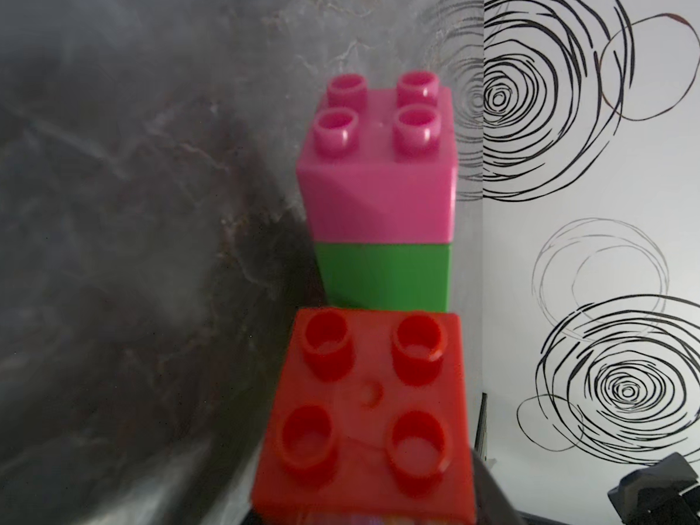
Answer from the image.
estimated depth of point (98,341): 6 cm
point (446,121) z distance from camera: 8 cm
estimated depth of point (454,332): 7 cm
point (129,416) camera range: 7 cm
